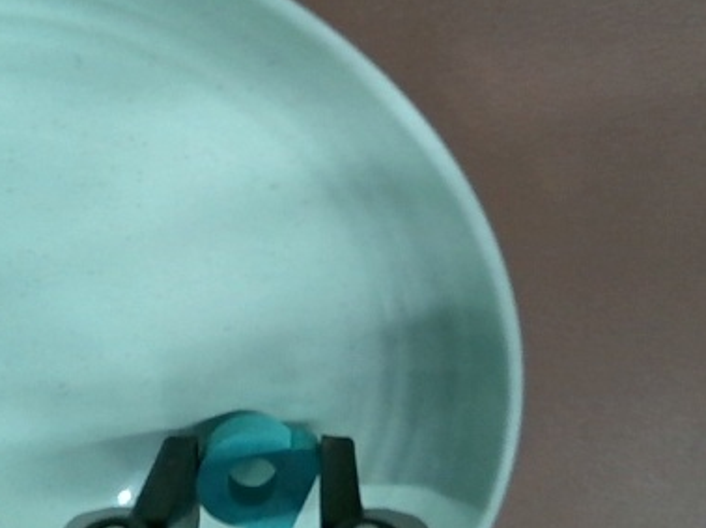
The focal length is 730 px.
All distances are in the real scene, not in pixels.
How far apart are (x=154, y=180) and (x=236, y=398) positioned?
52 millimetres

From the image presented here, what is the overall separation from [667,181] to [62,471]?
0.146 metres

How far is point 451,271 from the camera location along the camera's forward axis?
0.453 feet

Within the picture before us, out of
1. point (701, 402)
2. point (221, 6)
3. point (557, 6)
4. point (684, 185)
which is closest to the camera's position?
point (221, 6)

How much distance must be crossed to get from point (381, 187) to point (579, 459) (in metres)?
0.100

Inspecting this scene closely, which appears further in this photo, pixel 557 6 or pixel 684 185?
pixel 684 185

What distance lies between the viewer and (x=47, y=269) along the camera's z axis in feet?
0.450

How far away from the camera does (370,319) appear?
6.02 inches

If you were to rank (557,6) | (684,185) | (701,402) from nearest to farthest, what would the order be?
1. (557,6)
2. (684,185)
3. (701,402)

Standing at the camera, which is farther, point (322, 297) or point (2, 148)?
point (322, 297)

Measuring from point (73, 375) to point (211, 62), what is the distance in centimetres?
7.2

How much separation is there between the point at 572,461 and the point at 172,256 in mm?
115

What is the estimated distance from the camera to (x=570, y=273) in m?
0.165

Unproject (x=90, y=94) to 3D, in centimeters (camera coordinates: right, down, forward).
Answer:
(-4.7, -3.0, 12.4)

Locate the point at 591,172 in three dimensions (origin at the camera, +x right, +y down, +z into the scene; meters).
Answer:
(0.050, -0.020, 0.155)

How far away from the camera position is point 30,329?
5.57 inches

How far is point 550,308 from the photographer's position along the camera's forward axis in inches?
6.63

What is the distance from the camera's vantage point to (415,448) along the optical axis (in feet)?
0.537

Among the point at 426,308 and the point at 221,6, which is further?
the point at 426,308

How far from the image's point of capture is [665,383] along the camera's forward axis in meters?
0.185

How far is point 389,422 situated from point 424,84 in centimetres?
7.4

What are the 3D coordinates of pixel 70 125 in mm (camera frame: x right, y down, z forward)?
(-51, -25, 126)

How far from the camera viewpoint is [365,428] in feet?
0.540
